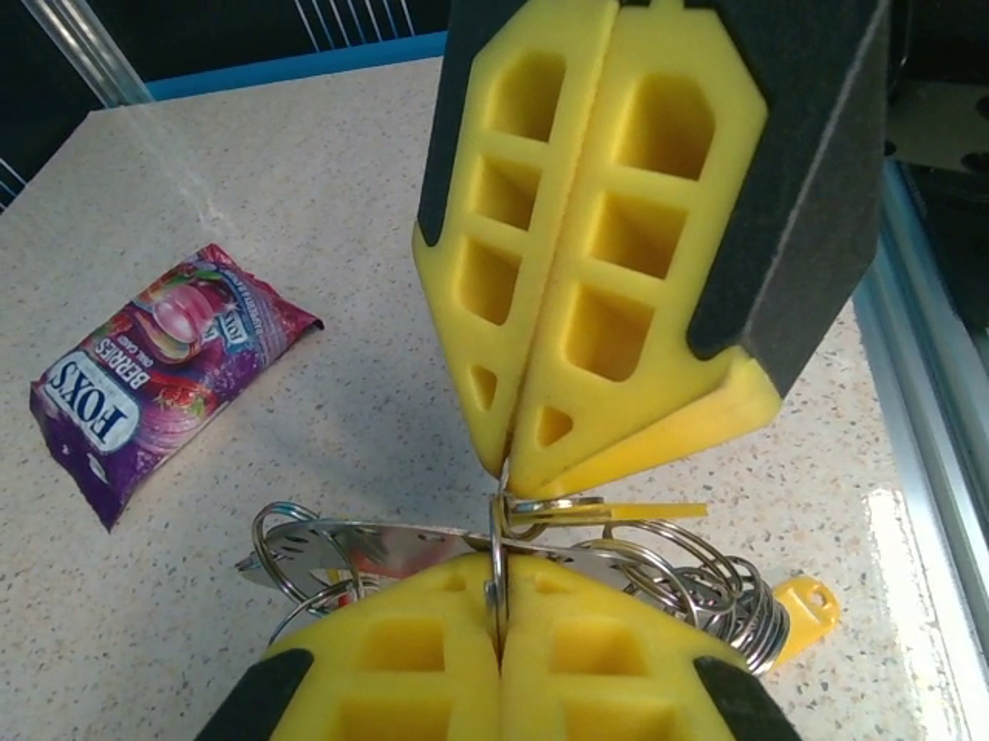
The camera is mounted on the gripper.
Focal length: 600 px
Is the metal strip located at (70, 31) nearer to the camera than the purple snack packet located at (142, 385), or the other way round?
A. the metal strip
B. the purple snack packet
B.
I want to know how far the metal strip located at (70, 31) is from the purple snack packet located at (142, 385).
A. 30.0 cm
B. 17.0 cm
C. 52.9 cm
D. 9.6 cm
C.
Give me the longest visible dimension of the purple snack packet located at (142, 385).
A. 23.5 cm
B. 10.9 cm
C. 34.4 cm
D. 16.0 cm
D.
